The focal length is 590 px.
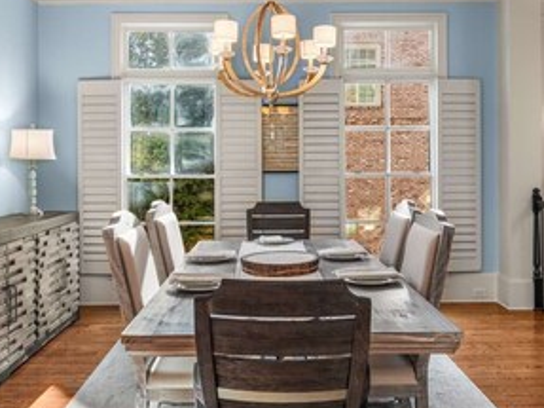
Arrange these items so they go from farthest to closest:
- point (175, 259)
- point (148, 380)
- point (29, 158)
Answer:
point (29, 158)
point (175, 259)
point (148, 380)

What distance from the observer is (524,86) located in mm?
4952

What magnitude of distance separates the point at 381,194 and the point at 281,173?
3.06ft

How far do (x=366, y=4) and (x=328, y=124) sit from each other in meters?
1.12

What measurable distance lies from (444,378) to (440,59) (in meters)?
2.89

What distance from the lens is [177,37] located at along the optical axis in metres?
5.20

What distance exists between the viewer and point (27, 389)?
3453mm

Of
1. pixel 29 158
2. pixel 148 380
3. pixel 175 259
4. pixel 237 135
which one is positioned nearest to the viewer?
pixel 148 380

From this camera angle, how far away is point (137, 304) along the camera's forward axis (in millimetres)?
2572

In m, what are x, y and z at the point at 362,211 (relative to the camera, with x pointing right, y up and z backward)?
(0.82, -0.06, -5.37)

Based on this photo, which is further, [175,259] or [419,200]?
[419,200]

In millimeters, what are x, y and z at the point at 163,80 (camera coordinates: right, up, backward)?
(-958, 1101, -5173)

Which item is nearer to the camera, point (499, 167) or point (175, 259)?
point (175, 259)

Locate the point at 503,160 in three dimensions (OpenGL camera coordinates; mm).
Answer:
(2026, 393, -5162)

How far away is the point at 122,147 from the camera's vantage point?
17.0 feet

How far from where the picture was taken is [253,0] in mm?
5094

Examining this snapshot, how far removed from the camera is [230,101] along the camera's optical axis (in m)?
5.14

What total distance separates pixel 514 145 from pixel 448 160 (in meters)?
0.56

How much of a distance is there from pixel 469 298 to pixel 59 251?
3.49 metres

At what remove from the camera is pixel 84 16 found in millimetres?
5133

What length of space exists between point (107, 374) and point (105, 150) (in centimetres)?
218

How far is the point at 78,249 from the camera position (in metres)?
4.87

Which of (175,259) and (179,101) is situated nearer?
(175,259)
